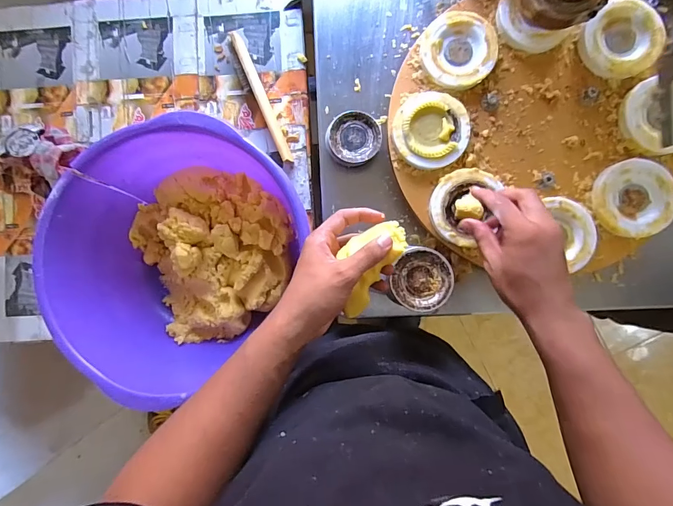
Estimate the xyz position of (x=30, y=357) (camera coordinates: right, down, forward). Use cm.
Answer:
(-65.8, 22.2, 80.4)

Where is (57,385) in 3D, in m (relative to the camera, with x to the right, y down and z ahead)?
(-0.650, 0.305, 0.875)

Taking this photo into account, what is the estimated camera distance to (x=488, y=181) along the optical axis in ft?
1.638

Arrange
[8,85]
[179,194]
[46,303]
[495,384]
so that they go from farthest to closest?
[495,384], [8,85], [179,194], [46,303]

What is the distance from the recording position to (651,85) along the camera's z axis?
496mm

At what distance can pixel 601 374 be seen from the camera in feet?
1.184

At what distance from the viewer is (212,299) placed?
58.1 cm

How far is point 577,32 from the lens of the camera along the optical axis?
508 millimetres

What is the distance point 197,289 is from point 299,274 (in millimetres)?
283

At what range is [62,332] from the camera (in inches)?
19.00

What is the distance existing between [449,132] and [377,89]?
14.1 cm

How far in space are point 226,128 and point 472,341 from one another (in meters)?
1.166

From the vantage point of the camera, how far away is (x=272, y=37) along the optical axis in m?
0.624

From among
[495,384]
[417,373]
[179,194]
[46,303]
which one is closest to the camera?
[417,373]

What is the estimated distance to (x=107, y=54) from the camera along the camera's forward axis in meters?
0.619

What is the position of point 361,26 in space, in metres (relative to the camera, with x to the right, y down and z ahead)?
(0.038, -0.343, 0.564)

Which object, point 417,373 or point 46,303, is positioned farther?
point 46,303

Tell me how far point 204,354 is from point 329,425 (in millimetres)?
365

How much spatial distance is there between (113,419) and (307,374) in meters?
0.911

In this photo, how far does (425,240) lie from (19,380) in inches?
34.04

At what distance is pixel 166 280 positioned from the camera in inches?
24.62

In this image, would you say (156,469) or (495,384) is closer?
(156,469)

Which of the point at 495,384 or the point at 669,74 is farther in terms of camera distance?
the point at 495,384
